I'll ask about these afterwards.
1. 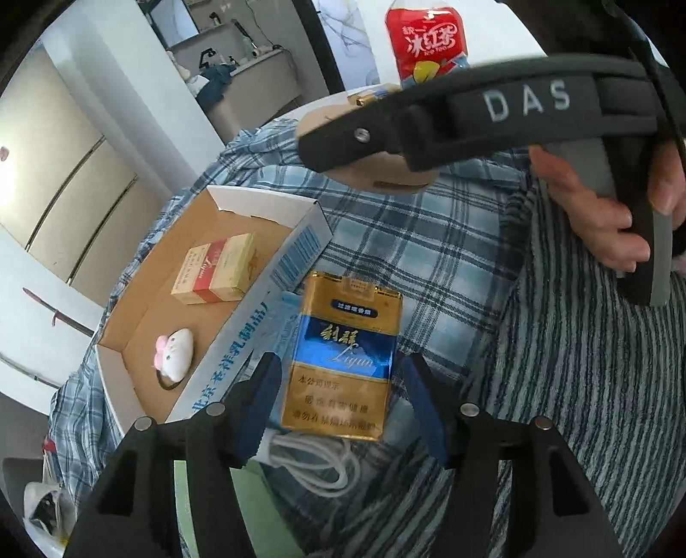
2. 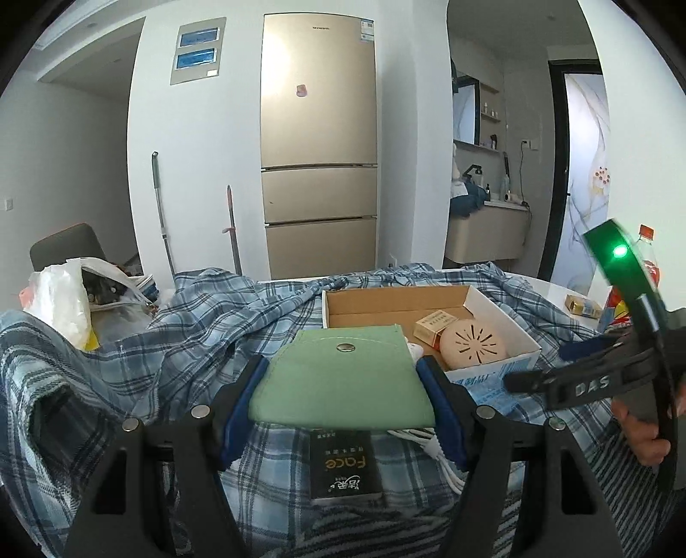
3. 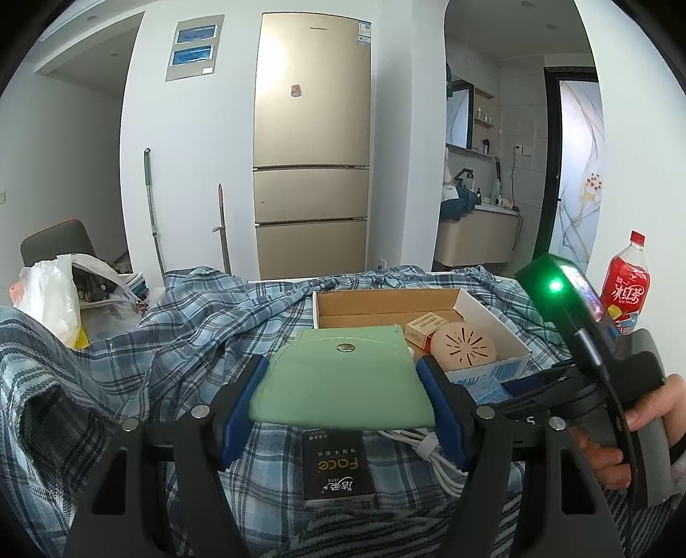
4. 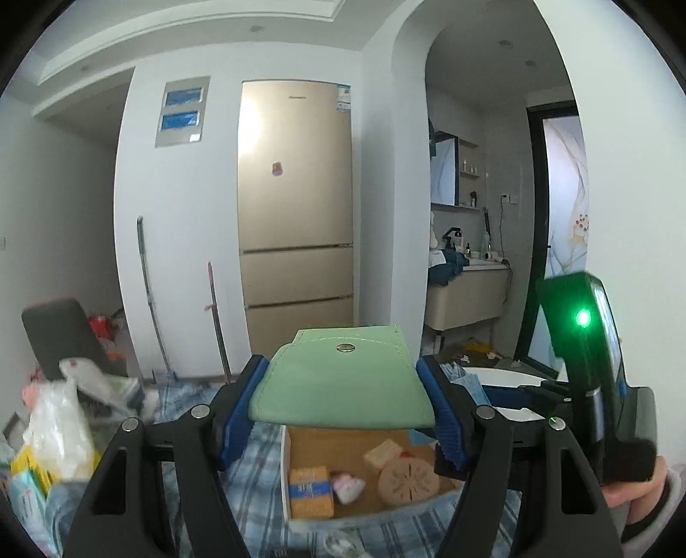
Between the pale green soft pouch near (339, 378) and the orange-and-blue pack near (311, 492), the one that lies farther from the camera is the orange-and-blue pack.
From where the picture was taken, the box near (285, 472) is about 28.8cm away.
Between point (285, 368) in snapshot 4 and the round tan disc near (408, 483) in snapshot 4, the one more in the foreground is point (285, 368) in snapshot 4.
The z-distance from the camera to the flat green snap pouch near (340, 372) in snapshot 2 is 11.4cm.
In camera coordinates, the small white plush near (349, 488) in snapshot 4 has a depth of 27.3cm.
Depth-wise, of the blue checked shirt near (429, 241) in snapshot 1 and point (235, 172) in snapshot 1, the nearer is the blue checked shirt near (429, 241) in snapshot 1.
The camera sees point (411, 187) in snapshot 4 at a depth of 133.0cm.
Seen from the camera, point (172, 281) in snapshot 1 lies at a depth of 25.8cm.
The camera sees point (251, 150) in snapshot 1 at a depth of 29.2cm.
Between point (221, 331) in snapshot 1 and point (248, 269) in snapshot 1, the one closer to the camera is point (221, 331) in snapshot 1.
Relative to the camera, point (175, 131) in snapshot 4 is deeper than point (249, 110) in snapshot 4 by 27.6cm.
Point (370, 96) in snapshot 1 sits 32.7cm from the camera.
